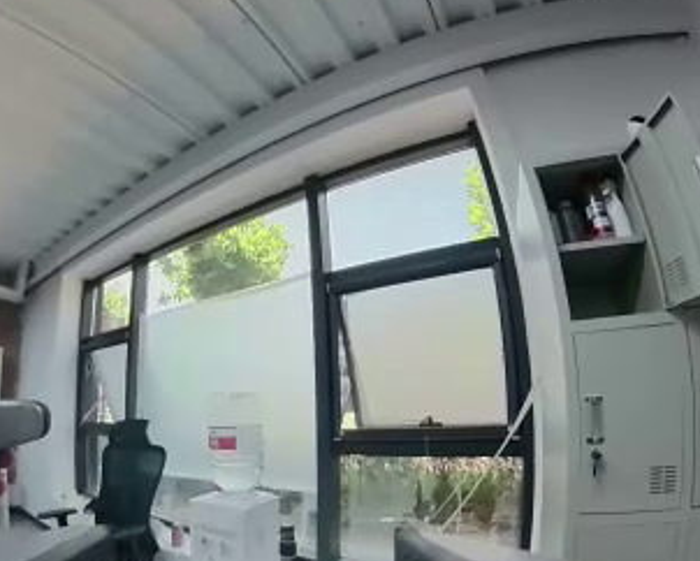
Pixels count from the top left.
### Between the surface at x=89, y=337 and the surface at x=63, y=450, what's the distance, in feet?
Approximately 4.1 ft

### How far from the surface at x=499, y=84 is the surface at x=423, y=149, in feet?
Approximately 1.9 ft

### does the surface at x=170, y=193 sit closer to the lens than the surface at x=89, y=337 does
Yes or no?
Yes

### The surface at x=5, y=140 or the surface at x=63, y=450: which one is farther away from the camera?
The surface at x=63, y=450

